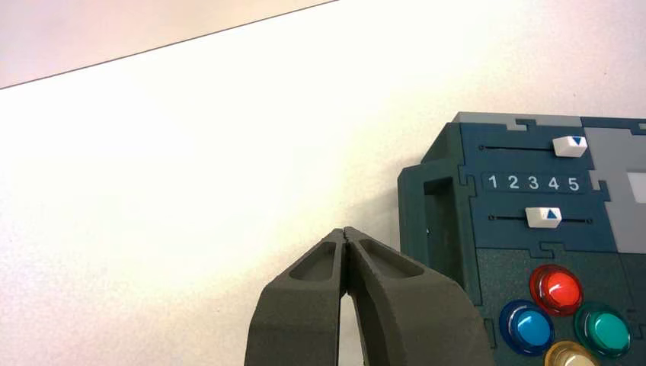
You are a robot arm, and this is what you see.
**Any idea how far pixel (473,92) is from pixel (462,226) (meters)? Just the number.**
0.209

**How far does pixel (206,22) sit from pixel (143,341) (meters)? Just the number.**
0.355

**Ranking pixel (200,324) and pixel (40,77) by distance from the camera, which comes out farther?**
pixel (40,77)

**Which has more distance from the camera: pixel (276,223) or pixel (473,92)?**
pixel (473,92)

**Between pixel (200,324) and pixel (276,223), what's the distance (meters)? Just the number.**
0.109

**Depth-wise, pixel (143,341) or pixel (206,22): which comes first?**
pixel (143,341)

**i need the depth for pixel (462,226)
Measure in meters. Just the number.**
0.231

